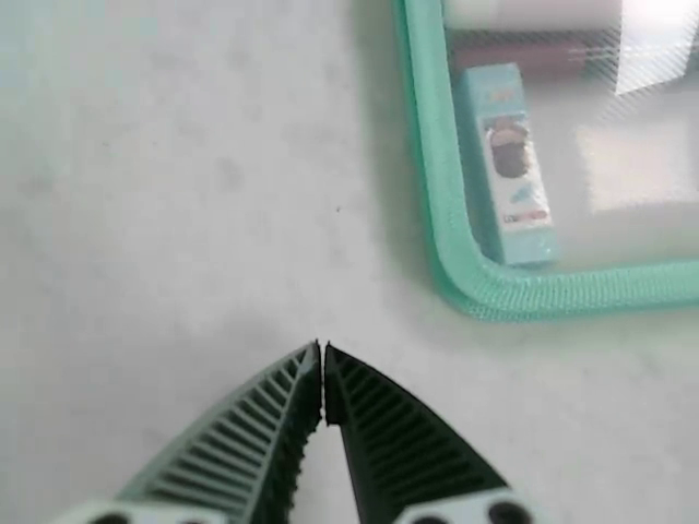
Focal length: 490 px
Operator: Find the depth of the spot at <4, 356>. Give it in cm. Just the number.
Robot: 18.2
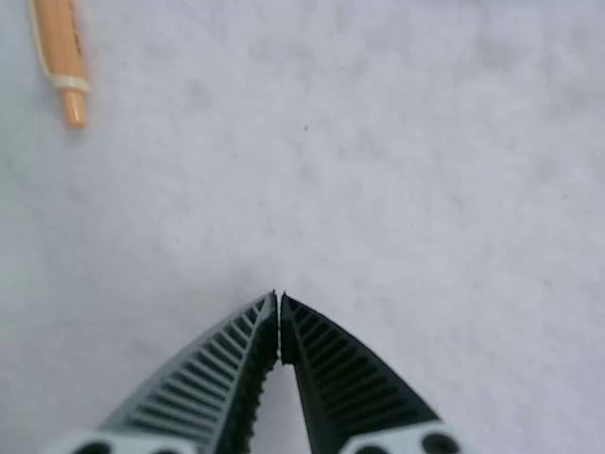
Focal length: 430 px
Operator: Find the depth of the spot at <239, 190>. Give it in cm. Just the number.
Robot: 15.9
